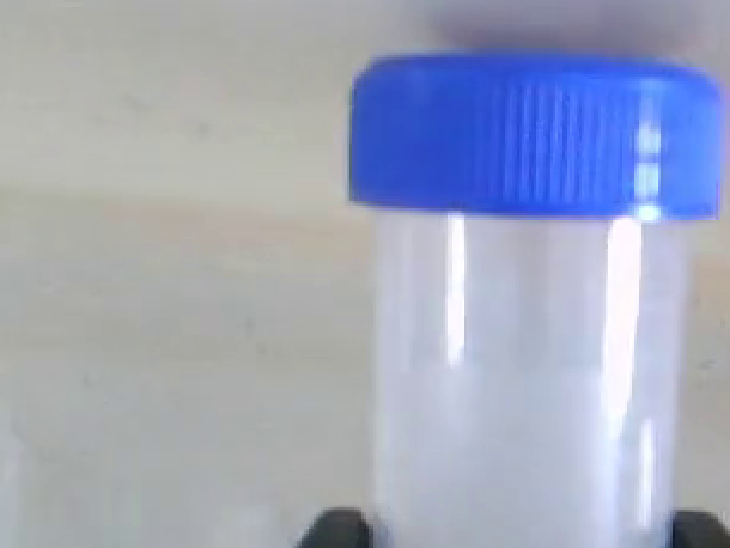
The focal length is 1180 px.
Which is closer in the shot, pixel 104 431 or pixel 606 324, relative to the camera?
pixel 606 324

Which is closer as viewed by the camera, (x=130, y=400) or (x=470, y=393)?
(x=470, y=393)

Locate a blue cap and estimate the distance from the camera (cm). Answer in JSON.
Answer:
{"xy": [537, 135], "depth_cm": 8.8}

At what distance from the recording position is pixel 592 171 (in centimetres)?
8.8

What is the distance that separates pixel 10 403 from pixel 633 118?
17.4cm

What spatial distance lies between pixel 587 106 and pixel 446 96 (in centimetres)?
1.1

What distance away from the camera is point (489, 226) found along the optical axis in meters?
0.092

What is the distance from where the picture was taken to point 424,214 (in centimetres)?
9.5

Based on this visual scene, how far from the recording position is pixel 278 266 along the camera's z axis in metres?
0.230

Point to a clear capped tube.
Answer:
(525, 384)

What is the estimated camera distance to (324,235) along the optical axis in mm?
227

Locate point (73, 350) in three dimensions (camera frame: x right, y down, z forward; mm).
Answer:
(-55, 15, 234)

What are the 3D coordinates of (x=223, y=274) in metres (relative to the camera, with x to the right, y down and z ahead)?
(-0.027, 0.000, 0.231)

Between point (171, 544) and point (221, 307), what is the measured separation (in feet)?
0.148

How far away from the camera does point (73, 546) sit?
0.757 feet

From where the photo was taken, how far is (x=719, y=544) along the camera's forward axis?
0.327 ft

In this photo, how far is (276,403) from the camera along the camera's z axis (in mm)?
229

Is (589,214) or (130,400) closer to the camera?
(589,214)

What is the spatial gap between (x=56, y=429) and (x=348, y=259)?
0.063 metres
